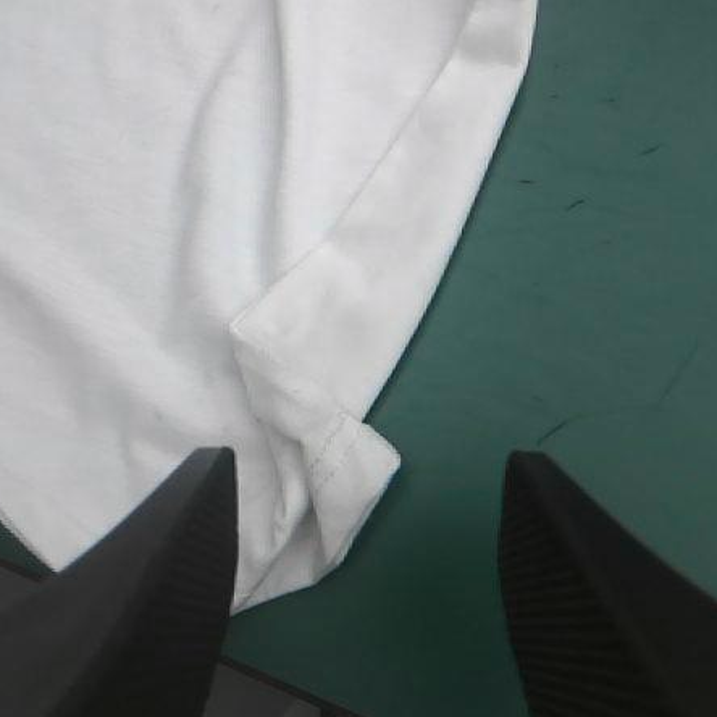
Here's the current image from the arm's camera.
Prompt: What horizontal-and-vertical displacement aligns the gripper with the T-shirt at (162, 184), in m? Answer in JSON. Positive means right and up.
Response: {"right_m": -0.074, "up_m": 0.009}

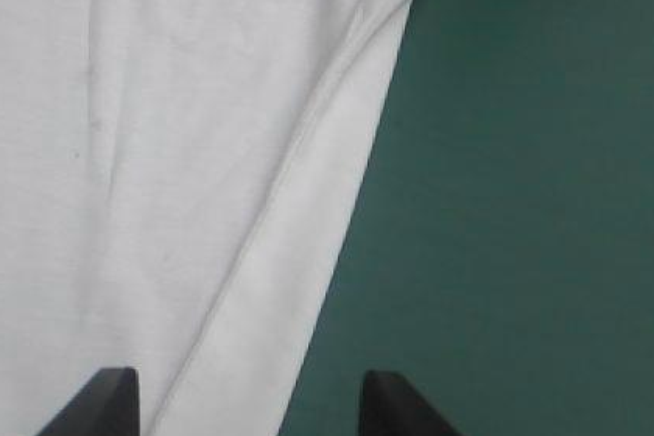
Prompt: What horizontal-and-vertical displacement aligns the gripper with the T-shirt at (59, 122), in m? Answer in JSON. Count right and up as positive.
Response: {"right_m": -0.073, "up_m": 0.003}

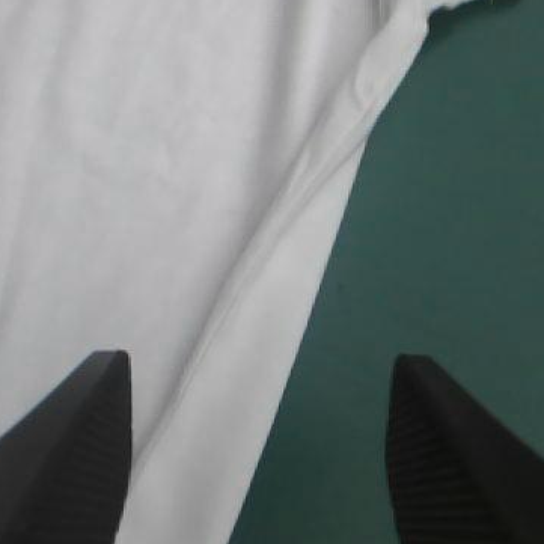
Prompt: What horizontal-and-vertical displacement aligns the gripper with the T-shirt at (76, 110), in m? Answer in JSON. Use signs: + is right and up.
Response: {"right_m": -0.065, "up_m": 0.012}

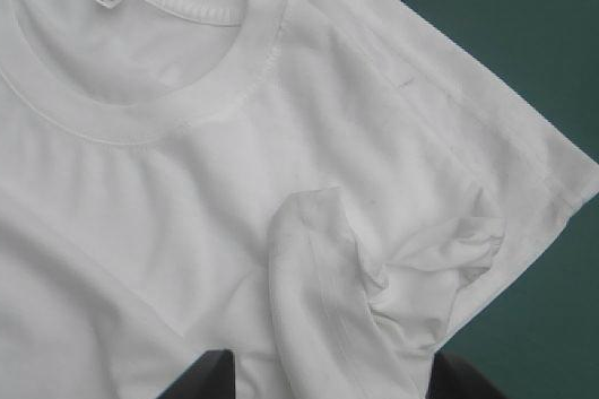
Prompt: What horizontal-and-vertical displacement aligns the gripper with the T-shirt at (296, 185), in m? Answer in JSON. Use signs: + is right and up.
Response: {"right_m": -0.017, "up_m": 0.001}

